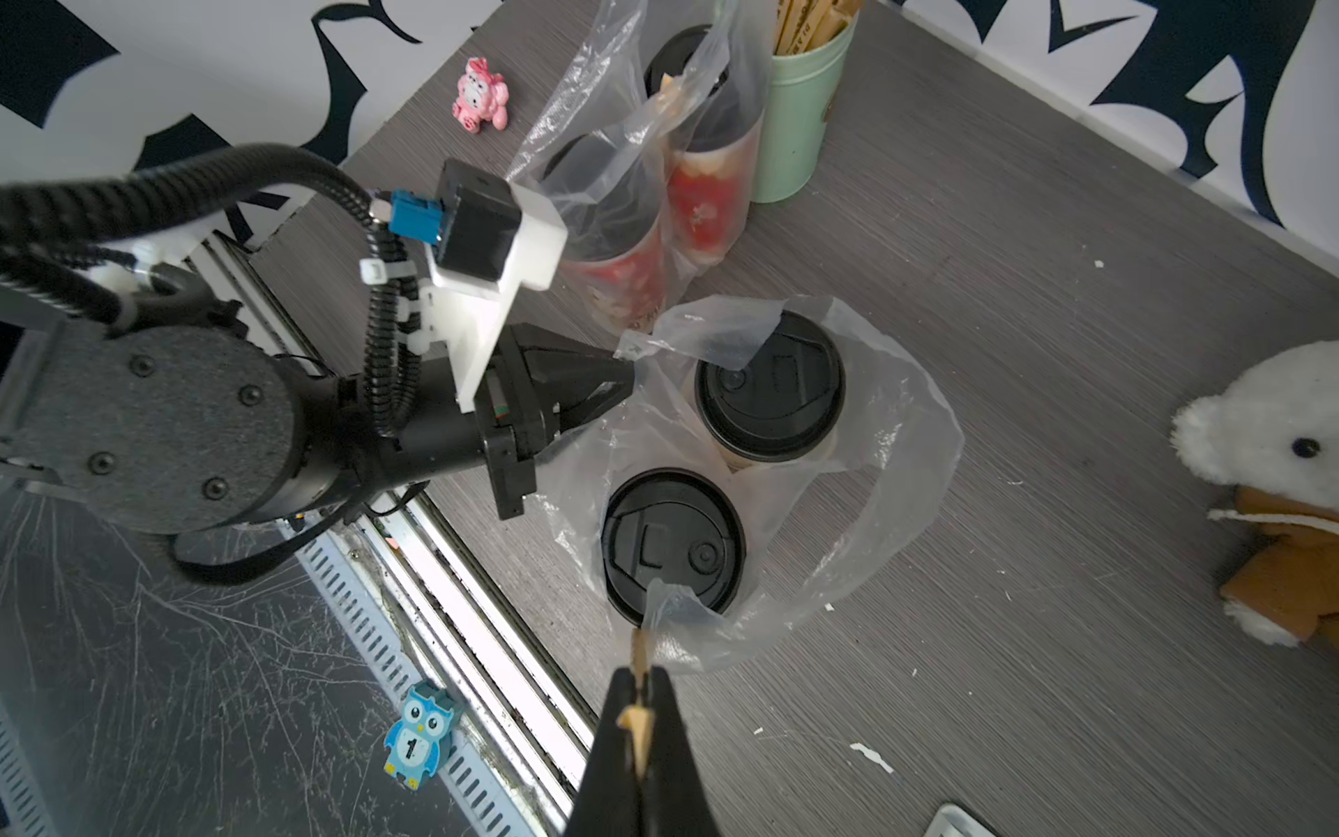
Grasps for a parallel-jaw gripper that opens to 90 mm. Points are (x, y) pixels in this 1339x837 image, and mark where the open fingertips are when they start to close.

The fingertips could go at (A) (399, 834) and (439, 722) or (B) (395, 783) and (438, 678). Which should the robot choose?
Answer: B

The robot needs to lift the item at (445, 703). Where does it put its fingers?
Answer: [[391, 717], [460, 753]]

